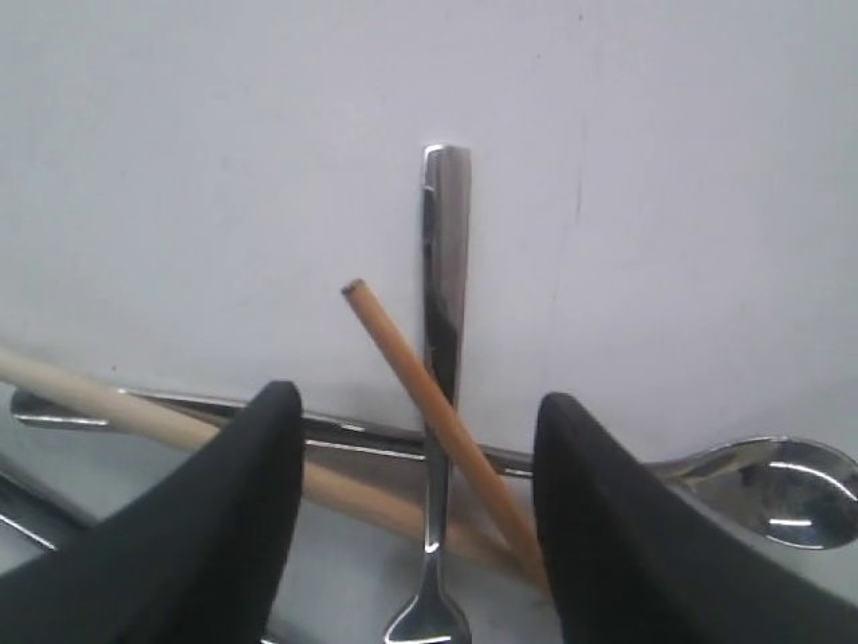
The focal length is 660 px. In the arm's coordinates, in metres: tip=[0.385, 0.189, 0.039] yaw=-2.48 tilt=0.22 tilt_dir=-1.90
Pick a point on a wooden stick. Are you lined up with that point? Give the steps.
Wooden stick: at (451, 432)
Spot straight below the gripper: (394, 394)
Offset right in the image ≈ 0.011 m
Offset up in the image ≈ -0.006 m
Image right, in the arm's axes = (cos(yaw), sin(yaw)) = (cos(-2.48), sin(-2.48)) = (-0.789, -0.614)
Image up, in the arm's axes = (-sin(yaw), cos(yaw)) = (0.614, -0.789)
Move = offset right × image right + offset up × image up = 0.011 × (-0.789, -0.614) + (-0.006) × (0.614, -0.789) = (-0.012, -0.002) m
New position = tip + move = (0.385, 0.189) + (-0.012, -0.002) = (0.373, 0.187) m
Distance to move = √((-0.012)² + (-0.002)²) = 0.012 m
Lined up (within 0.02 m)? 0.012 < 0.02, so yes
